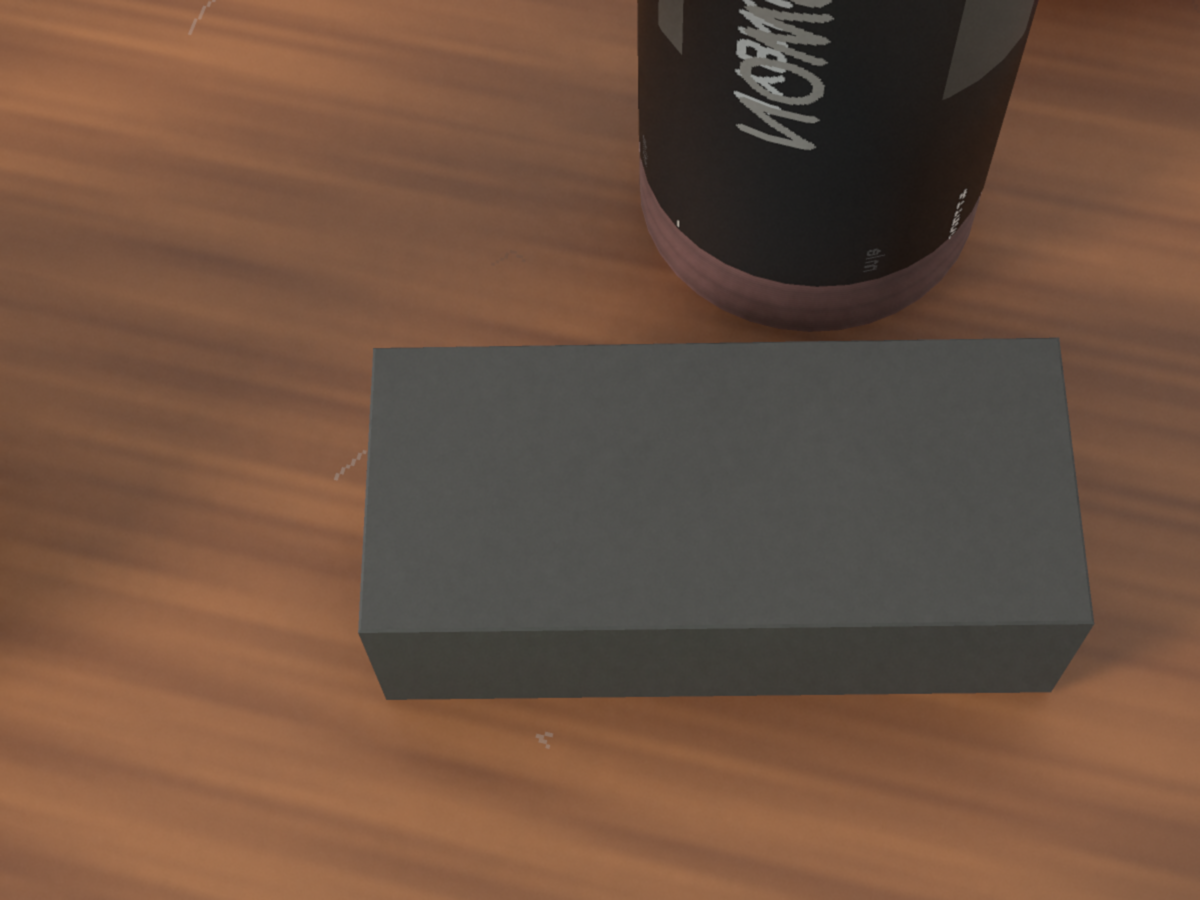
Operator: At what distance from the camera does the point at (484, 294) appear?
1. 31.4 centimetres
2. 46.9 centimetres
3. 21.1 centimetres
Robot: 1
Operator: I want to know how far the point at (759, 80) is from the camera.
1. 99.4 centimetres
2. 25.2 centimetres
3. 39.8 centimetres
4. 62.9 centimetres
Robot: 2
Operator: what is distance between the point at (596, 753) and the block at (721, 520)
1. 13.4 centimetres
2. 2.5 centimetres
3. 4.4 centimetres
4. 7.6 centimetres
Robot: 3
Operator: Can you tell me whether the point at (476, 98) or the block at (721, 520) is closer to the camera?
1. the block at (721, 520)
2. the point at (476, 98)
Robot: 1
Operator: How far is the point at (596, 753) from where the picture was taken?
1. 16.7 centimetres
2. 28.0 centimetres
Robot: 2
